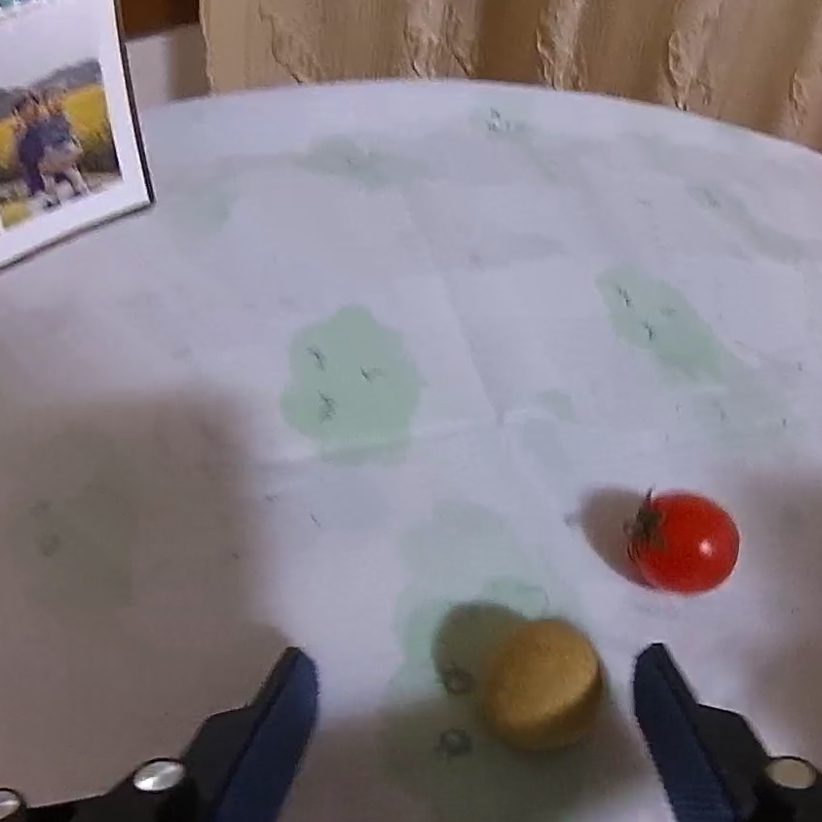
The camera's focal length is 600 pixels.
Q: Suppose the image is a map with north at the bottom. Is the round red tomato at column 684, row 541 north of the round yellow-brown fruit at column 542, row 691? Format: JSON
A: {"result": "no"}
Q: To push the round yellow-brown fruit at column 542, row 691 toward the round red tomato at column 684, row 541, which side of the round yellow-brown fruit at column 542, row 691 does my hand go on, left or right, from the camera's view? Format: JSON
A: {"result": "left"}
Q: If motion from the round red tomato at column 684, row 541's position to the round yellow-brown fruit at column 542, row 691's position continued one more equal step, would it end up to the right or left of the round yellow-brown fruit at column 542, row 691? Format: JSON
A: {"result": "left"}
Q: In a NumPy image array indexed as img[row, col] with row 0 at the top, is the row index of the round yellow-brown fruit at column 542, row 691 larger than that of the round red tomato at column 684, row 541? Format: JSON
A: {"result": "yes"}
